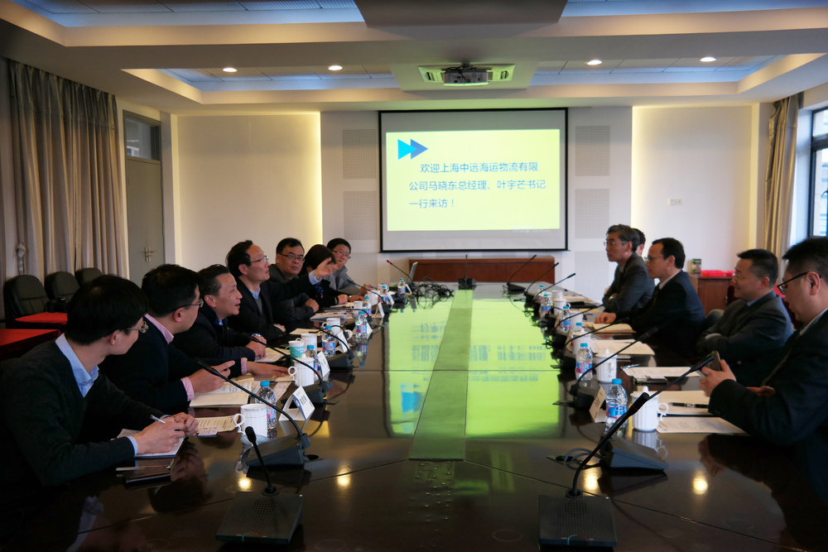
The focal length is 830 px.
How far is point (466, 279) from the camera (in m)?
8.275
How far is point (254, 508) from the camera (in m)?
1.606
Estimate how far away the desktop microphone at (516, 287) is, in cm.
780.0
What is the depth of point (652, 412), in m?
2.536
